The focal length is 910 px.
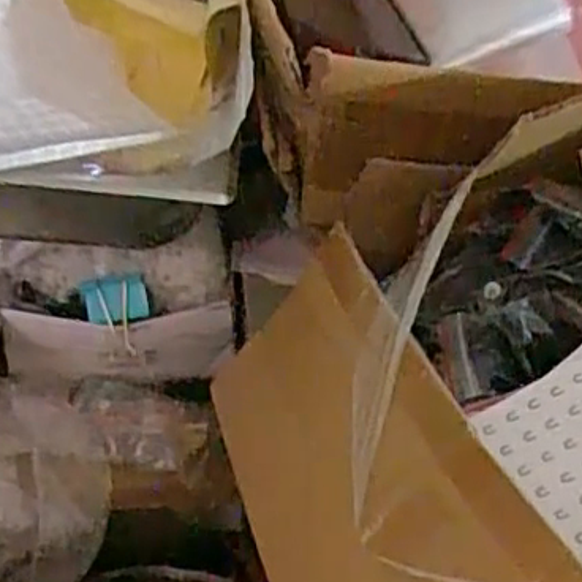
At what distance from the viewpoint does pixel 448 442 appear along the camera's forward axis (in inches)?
13.91

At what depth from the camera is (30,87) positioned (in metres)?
0.59

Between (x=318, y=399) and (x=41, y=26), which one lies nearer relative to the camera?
(x=318, y=399)

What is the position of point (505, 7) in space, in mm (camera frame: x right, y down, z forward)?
(130, -169, 560)

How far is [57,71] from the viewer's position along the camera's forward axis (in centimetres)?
60.2

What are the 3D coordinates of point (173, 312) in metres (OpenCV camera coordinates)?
(-0.077, 0.016, 0.614)

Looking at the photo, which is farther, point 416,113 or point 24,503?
point 24,503

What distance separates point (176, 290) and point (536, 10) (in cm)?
28.3

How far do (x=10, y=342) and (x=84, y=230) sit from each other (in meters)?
0.11

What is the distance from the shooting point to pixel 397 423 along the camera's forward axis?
0.39 metres

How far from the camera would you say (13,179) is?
0.52m

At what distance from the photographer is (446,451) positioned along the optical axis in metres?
0.35

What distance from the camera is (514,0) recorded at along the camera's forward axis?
55.5cm

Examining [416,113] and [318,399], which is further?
[416,113]

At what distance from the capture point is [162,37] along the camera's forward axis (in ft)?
2.21

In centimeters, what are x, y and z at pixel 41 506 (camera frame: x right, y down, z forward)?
(-15.1, 13.2, 55.9)

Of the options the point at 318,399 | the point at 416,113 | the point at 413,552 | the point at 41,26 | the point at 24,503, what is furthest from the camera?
the point at 41,26

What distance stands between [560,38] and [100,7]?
328 mm

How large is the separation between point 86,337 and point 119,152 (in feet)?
0.43

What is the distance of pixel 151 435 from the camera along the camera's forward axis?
588mm

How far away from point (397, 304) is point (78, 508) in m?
0.26

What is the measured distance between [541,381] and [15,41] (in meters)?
0.41

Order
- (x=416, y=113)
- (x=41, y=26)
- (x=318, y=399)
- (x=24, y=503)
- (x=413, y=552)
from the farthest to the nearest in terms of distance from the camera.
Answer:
1. (x=41, y=26)
2. (x=24, y=503)
3. (x=416, y=113)
4. (x=318, y=399)
5. (x=413, y=552)
